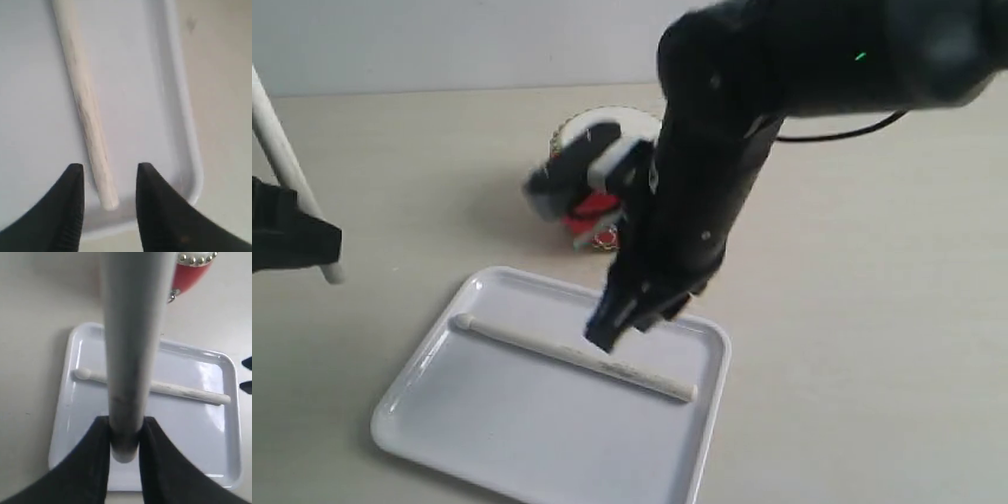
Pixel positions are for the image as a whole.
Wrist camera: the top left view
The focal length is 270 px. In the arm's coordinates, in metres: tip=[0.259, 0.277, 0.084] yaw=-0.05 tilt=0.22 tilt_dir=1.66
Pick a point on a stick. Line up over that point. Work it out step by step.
Stick: pixel (84, 96)
Going straight down, the gripper lands at: (111, 134)
Error right in the image ≈ -0.020 m
Error up in the image ≈ 0.029 m
Image right, in the arm's axes = (cos(yaw), sin(yaw)) = (cos(-0.05), sin(-0.05)) = (0.999, -0.050)
Image up, in the arm's axes = (-sin(yaw), cos(yaw)) = (0.050, 0.999)
Move = error right × image right + error up × image up = -0.020 × (0.999, -0.050) + 0.029 × (0.050, 0.999) = (-0.019, 0.030) m
Goal = tip + move = (0.259, 0.277) + (-0.019, 0.030) = (0.240, 0.307) m
Length of the move = √((-0.019)² + 0.030²) = 0.036 m
Lined up to begin with (within 0.02 m)? 0.036 ≥ 0.02, so no
